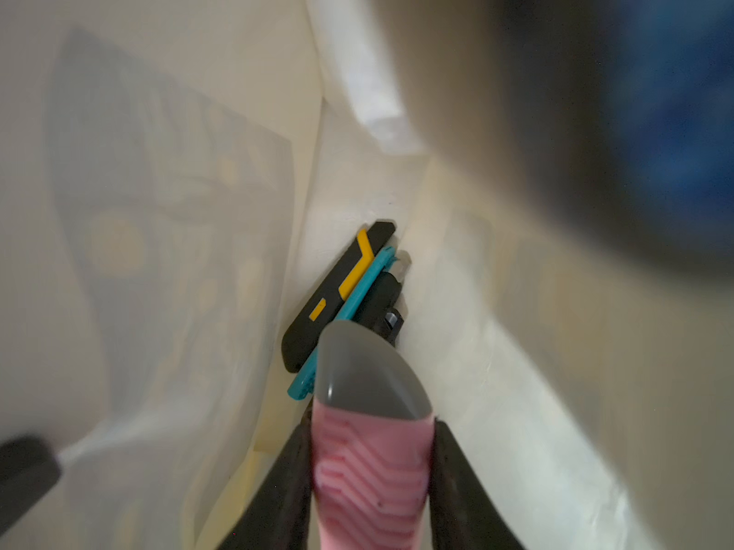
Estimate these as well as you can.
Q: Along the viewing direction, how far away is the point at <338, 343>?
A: ~3.5 in
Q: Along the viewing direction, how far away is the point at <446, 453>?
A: ~3.1 in
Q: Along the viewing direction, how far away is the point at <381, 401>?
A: ~3.3 in
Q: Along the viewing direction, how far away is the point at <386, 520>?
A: ~3.2 in
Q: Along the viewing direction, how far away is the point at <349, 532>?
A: ~3.2 in
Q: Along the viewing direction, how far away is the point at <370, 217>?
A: ~9.5 in
